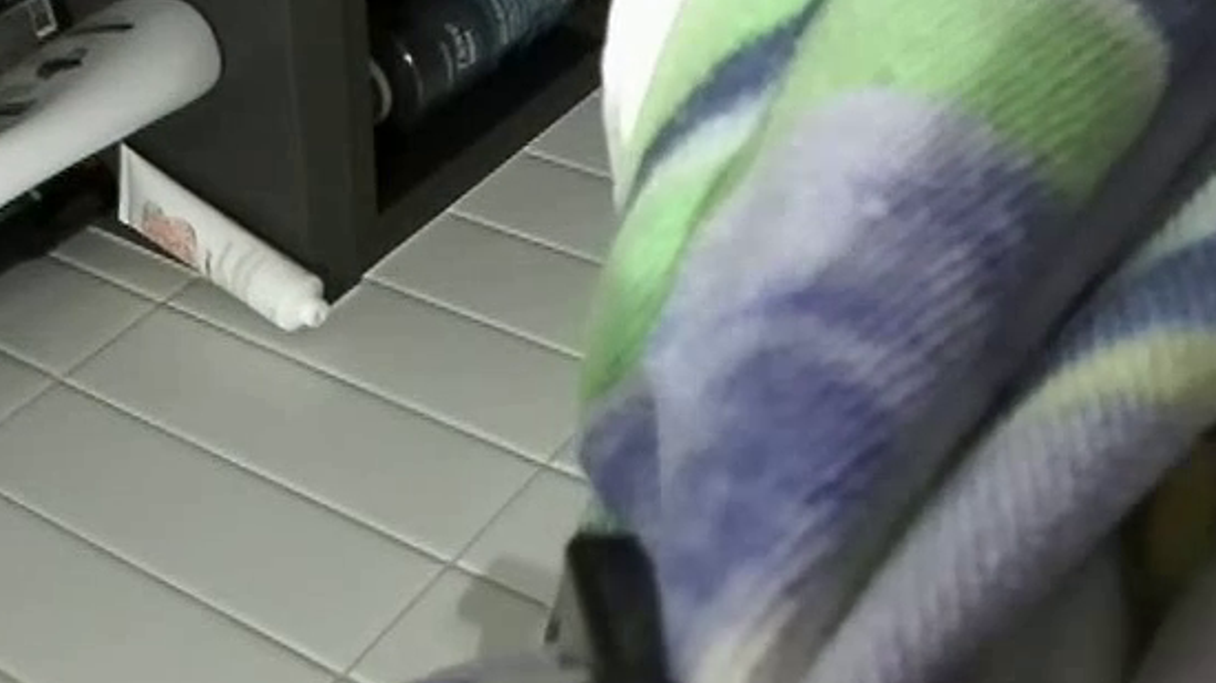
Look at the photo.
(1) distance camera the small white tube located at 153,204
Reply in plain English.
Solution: I'd estimate 817 millimeters.
